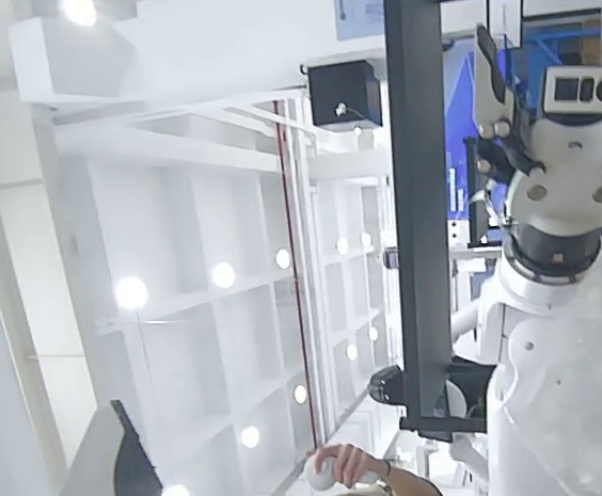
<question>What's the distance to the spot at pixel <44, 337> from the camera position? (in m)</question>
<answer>About 3.59 metres</answer>
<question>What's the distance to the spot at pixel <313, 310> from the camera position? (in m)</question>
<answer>About 5.67 metres</answer>
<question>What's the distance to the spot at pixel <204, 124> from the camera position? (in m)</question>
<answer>About 4.91 metres</answer>
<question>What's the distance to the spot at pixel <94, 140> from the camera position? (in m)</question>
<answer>About 4.06 metres</answer>
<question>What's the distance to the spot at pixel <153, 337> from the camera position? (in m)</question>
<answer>About 4.23 metres</answer>
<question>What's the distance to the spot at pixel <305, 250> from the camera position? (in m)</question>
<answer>About 5.64 metres</answer>
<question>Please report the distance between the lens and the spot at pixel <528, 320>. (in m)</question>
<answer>About 0.38 metres</answer>
